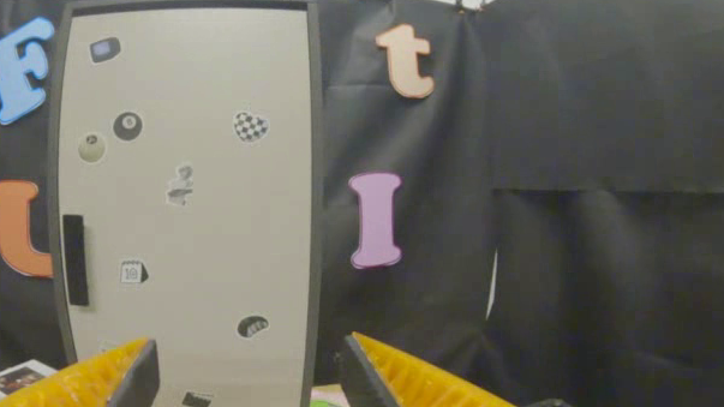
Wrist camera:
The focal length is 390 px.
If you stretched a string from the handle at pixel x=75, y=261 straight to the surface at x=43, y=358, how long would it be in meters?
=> 0.851
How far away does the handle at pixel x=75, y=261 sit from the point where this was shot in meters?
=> 0.412
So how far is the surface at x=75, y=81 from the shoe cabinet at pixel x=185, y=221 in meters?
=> 0.287
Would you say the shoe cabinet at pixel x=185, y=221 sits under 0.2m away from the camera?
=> Nope
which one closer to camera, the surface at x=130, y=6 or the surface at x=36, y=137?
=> surface at x=130, y=6
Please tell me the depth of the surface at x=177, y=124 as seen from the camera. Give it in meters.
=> 0.458
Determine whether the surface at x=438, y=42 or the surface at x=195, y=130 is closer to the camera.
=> surface at x=195, y=130
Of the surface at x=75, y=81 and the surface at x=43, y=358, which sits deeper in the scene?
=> surface at x=43, y=358
